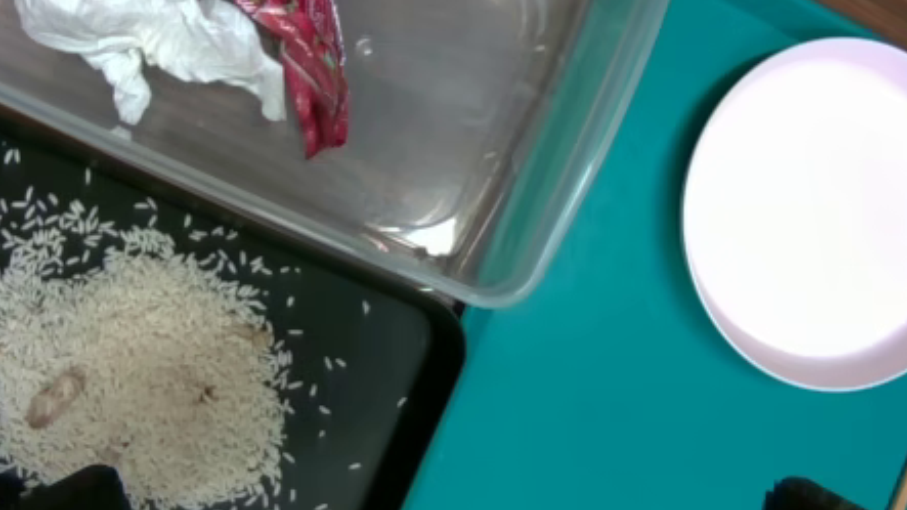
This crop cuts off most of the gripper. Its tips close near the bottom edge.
Is the white tissue left or right of the robot hand? Answer: left
To aim the TCP right at the white tissue, is that up or down in the image? Answer: up
Advance the TCP 15 cm along its approach direction: would it remain short of the white tissue? Answer: yes
